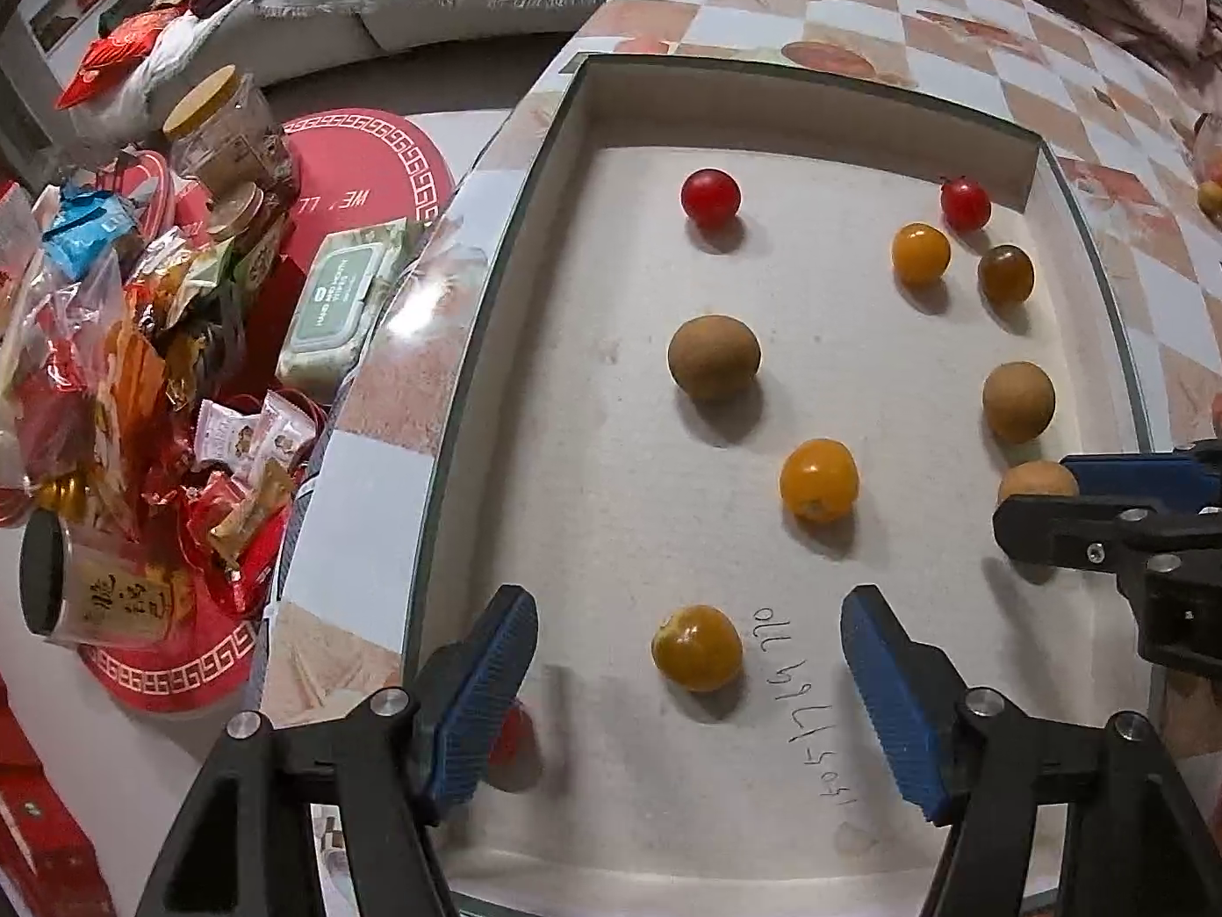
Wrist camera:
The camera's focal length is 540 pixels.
the round yellow-orange cherry tomato at (818,483) z-depth (millimetres): 136
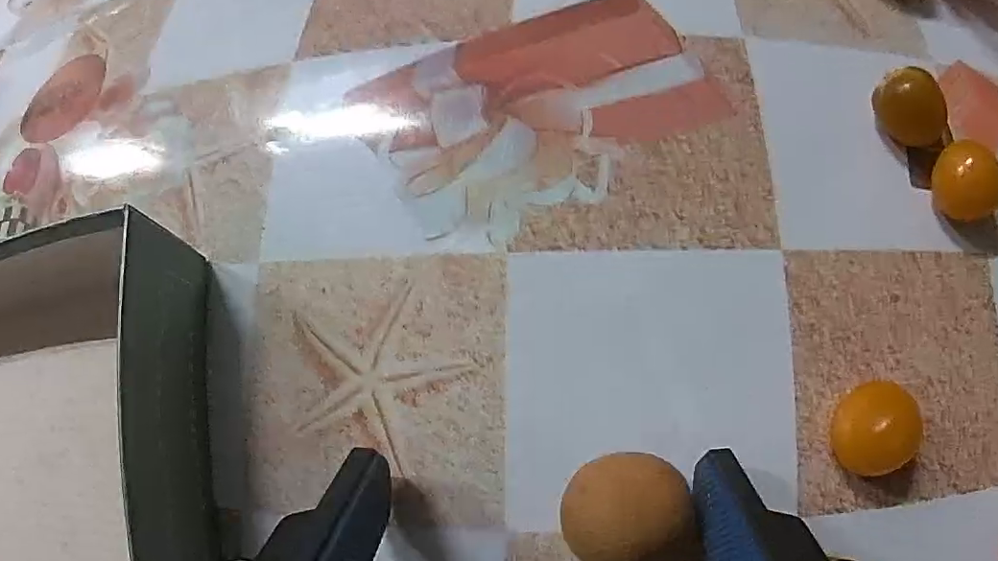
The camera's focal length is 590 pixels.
the tan round fruit at (626,509) z-depth (millimetres): 102
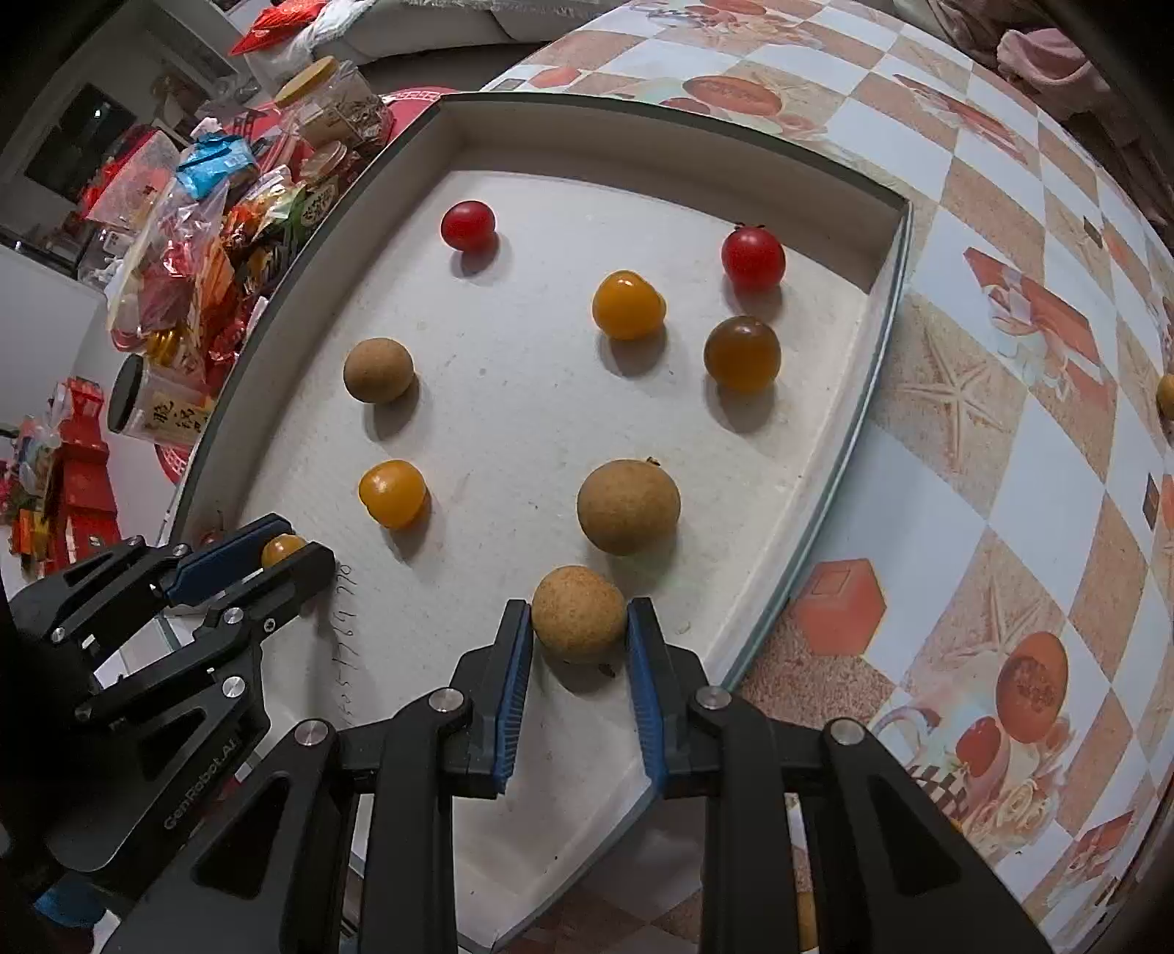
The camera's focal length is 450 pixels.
the tan rough-skinned round fruit at (629,505) z-depth (millimetres): 109
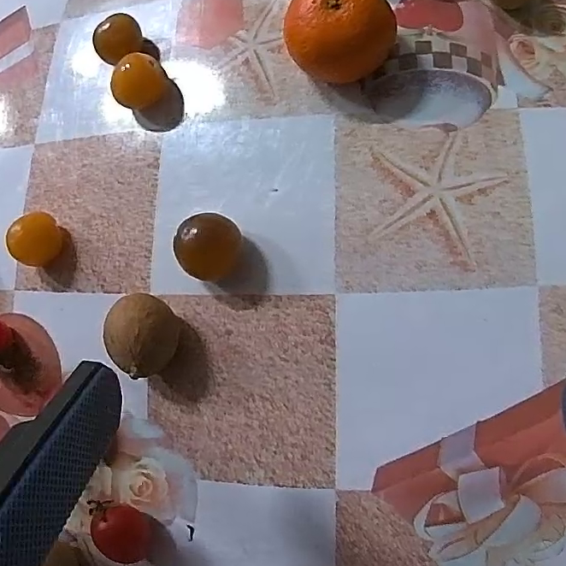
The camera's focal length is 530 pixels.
the brown glossy fruit at (207,244) z-depth (millimetres): 159
